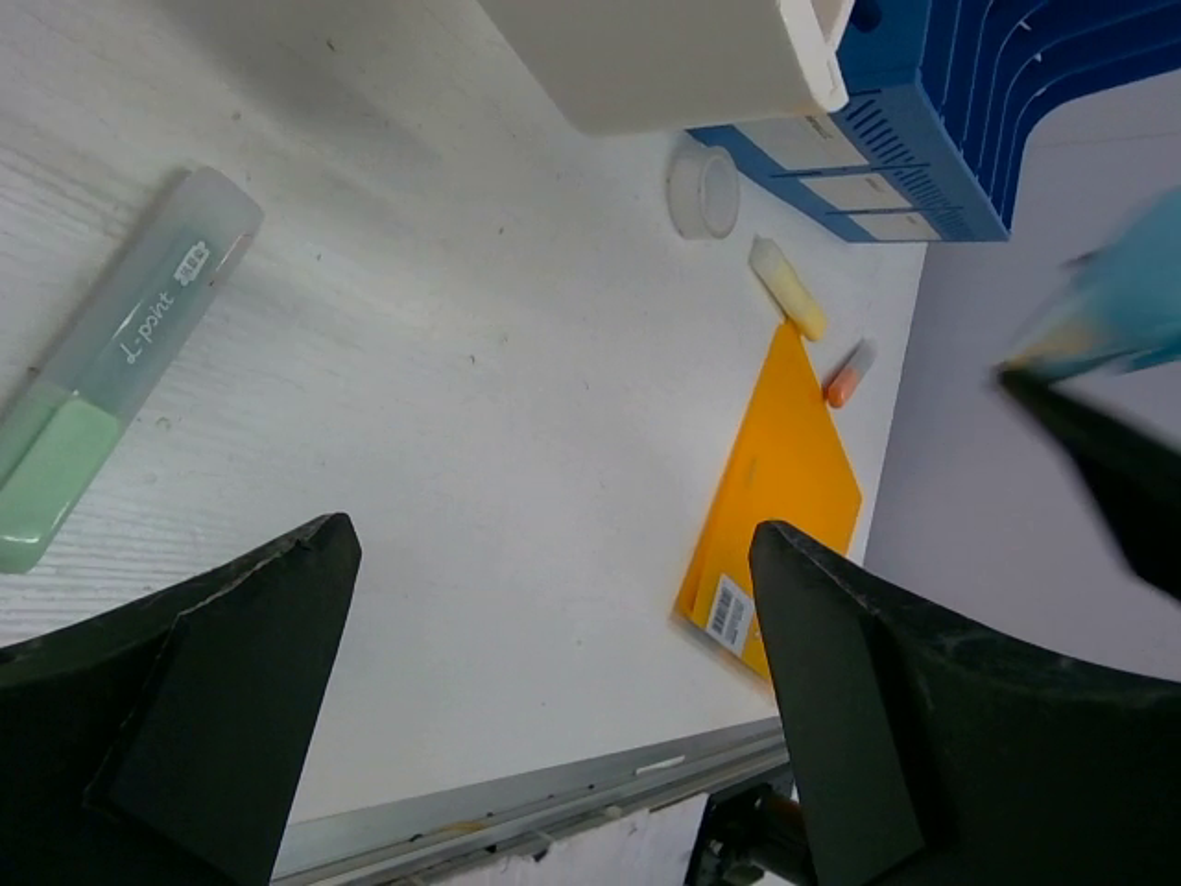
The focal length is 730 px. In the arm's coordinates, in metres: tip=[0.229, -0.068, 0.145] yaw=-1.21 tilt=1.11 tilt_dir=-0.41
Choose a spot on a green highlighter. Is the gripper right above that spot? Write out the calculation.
Green highlighter: at (113, 370)
Spot straight below the gripper: (221, 457)
Error right in the picture: about -0.032 m
Error up in the picture: about 0.030 m
Picture right, in the arm's axes = (cos(yaw), sin(yaw)) = (cos(-1.21), sin(-1.21)) = (0.353, -0.936)
Picture up, in the arm's axes = (-sin(yaw), cos(yaw)) = (0.936, 0.353)
Move = error right * picture right + error up * picture up = -0.032 * (0.353, -0.936) + 0.030 * (0.936, 0.353) = (0.017, 0.041) m
Target = tip + move = (0.229, -0.068) + (0.017, 0.041) = (0.246, -0.027) m
Length of the move = sqrt(0.017^2 + 0.041^2) = 0.044 m
Lined up (within 0.02 m)? 0.044 >= 0.02, so no
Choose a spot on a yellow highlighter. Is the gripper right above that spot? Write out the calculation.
Yellow highlighter: at (785, 277)
Spot straight below the gripper: (221, 457)
Error right in the picture: about 0.394 m
Error up in the picture: about 0.066 m
Picture right, in the arm's axes = (cos(yaw), sin(yaw)) = (cos(-1.21), sin(-1.21)) = (0.353, -0.936)
Picture up, in the arm's axes = (-sin(yaw), cos(yaw)) = (0.936, 0.353)
Move = error right * picture right + error up * picture up = 0.394 * (0.353, -0.936) + 0.066 * (0.936, 0.353) = (0.201, -0.345) m
Target = tip + move = (0.229, -0.068) + (0.201, -0.345) = (0.430, -0.413) m
Length of the move = sqrt(0.201^2 + (-0.345)^2) = 0.399 m
Lined up (within 0.02 m)? 0.399 >= 0.02, so no
